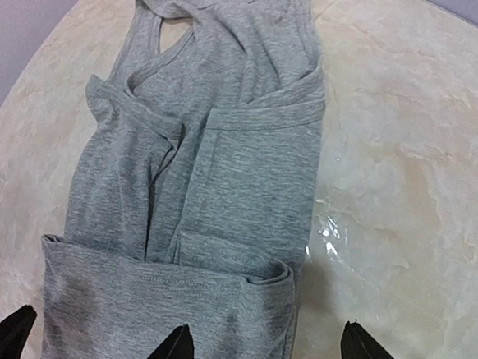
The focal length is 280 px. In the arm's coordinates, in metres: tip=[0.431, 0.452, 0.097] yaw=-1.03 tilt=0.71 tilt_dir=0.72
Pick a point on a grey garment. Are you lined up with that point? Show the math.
Grey garment: at (186, 230)
Where the gripper would land if lowered vertically: (285, 312)
Gap right in the picture ~ -0.064 m
Gap up in the picture ~ 0.054 m
Picture right, in the arm's axes = (cos(yaw), sin(yaw)) = (cos(-1.03), sin(-1.03)) = (0.515, -0.857)
Picture up, in the arm's axes = (-sin(yaw), cos(yaw)) = (0.857, 0.515)
Move = gap right * picture right + gap up * picture up = -0.064 * (0.515, -0.857) + 0.054 * (0.857, 0.515) = (0.013, 0.083) m
Target = tip + move = (0.431, 0.452) + (0.013, 0.083) = (0.444, 0.535) m
Length of the move = sqrt(0.013**2 + 0.083**2) = 0.084 m
Lined up (within 0.02 m)? 0.084 >= 0.02, so no
